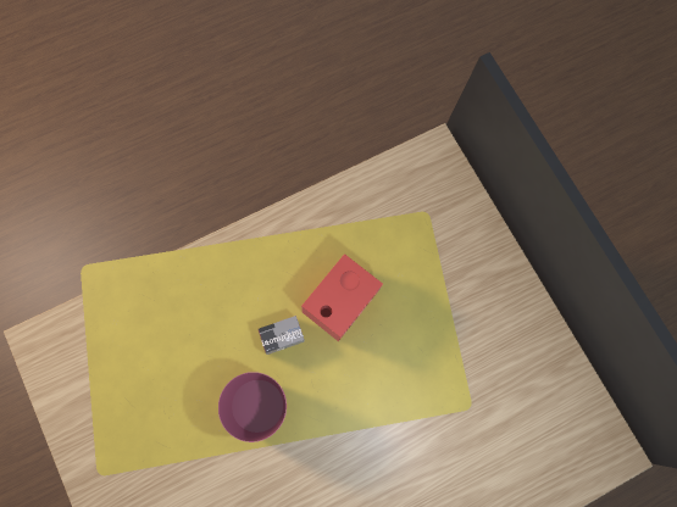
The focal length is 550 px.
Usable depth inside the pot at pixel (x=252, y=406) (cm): 8.9
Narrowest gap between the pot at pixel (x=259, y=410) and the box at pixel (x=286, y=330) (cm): 3.9
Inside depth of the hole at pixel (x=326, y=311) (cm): 3.3
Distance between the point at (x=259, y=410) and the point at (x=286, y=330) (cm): 15.0
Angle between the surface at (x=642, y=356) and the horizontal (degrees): 90
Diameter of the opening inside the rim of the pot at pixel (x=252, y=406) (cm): 11.0
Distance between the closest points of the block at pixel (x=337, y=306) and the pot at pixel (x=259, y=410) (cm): 12.6
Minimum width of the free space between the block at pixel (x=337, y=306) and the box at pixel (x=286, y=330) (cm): 1.5
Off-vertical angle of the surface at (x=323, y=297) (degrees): 90
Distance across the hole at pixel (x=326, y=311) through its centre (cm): 2.1
